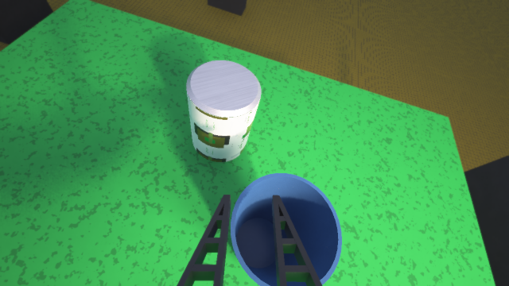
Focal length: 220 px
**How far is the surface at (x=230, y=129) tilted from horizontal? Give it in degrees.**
90 deg

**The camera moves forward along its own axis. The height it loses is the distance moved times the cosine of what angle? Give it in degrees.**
31 deg

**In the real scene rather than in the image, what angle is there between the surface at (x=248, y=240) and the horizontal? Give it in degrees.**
0 deg

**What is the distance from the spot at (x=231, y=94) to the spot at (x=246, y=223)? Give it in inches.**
5.9 inches

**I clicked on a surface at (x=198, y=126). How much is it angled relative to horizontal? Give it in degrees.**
90 deg

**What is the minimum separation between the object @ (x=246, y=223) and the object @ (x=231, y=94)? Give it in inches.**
2.5 inches

